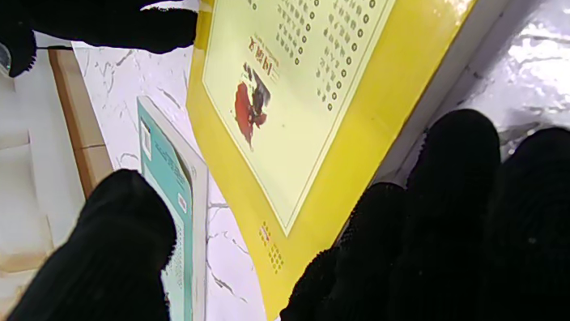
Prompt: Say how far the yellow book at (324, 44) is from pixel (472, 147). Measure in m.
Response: Approx. 0.063m

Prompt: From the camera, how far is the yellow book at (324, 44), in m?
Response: Approx. 0.135m

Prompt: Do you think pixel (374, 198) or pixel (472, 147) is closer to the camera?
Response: Pixel (472, 147)

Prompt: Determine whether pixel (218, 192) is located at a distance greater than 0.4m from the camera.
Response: No

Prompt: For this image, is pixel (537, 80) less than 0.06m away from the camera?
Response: No

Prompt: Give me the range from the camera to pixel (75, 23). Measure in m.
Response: Approx. 0.216m

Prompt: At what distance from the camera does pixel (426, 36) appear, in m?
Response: Approx. 0.102m

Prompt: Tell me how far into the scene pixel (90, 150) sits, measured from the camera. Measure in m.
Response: Approx. 0.886m

